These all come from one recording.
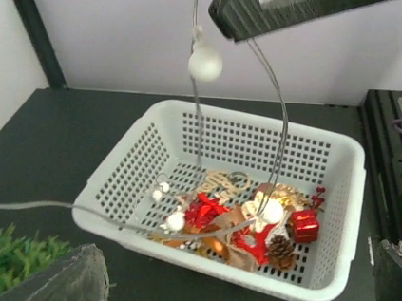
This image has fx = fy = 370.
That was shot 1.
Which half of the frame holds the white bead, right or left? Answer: right
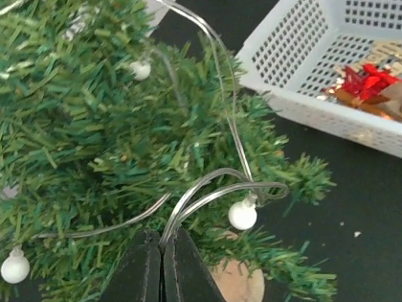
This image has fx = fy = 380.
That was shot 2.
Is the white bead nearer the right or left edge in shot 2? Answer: left
